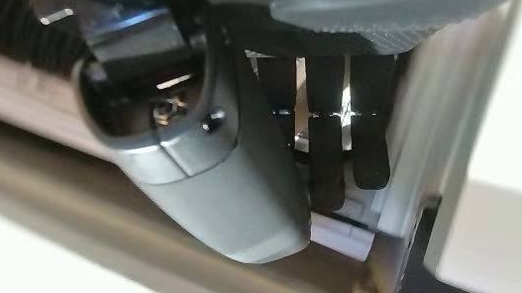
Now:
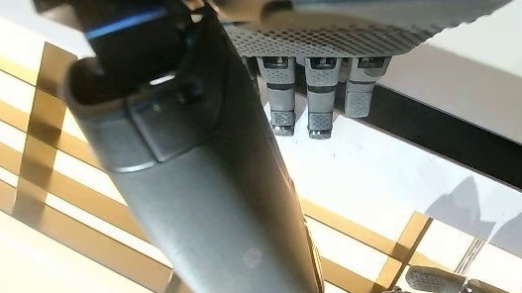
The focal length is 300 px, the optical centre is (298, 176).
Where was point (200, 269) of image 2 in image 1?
moved
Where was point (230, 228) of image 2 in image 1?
moved
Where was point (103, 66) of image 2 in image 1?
on the gripper
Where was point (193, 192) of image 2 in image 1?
moved
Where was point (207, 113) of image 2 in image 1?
on the gripper
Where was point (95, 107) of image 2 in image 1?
on the gripper
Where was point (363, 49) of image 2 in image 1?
on the gripper
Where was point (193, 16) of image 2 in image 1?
on the gripper
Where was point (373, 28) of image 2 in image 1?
on the gripper
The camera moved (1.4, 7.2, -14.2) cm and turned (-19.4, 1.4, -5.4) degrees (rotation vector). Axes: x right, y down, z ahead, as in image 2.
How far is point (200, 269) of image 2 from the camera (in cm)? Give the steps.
Match in image 1: it moved, so can't triangulate
Estimated depth ≈ 7.1 cm
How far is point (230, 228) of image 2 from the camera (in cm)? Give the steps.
Match in image 1: it moved, so can't triangulate
Estimated depth ≈ 6.6 cm
